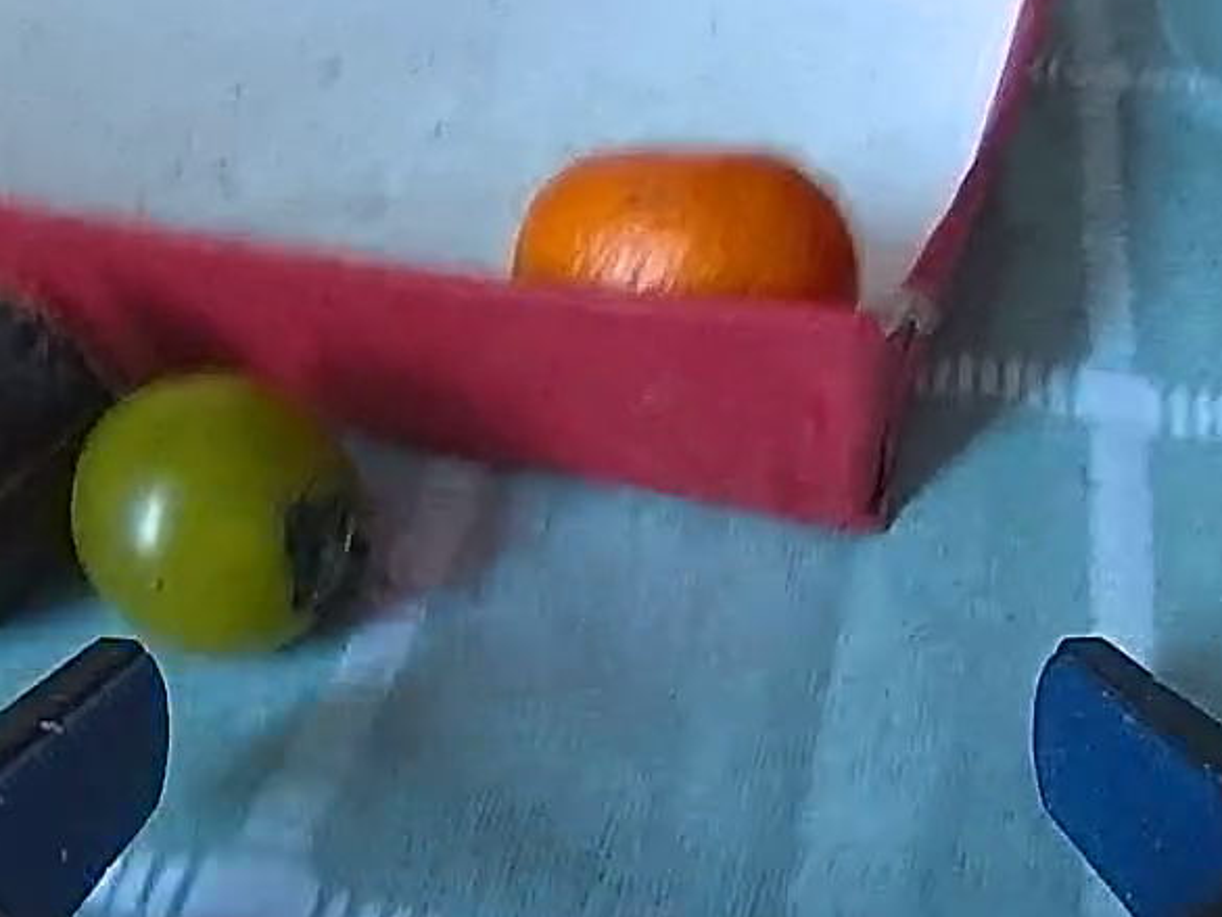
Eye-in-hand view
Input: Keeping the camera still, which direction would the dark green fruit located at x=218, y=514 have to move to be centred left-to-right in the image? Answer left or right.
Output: right
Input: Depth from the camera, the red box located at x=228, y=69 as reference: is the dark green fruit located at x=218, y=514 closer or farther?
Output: closer
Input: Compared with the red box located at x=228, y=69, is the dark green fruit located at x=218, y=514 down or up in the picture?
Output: down
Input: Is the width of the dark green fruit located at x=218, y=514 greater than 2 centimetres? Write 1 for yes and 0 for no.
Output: 1
